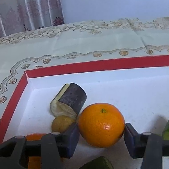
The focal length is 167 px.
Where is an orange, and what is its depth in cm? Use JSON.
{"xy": [101, 124], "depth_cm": 12.8}
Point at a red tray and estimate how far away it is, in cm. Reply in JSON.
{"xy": [113, 62], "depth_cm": 23.7}
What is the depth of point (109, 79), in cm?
24.5
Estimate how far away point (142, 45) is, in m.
0.35
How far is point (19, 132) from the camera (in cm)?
18.0
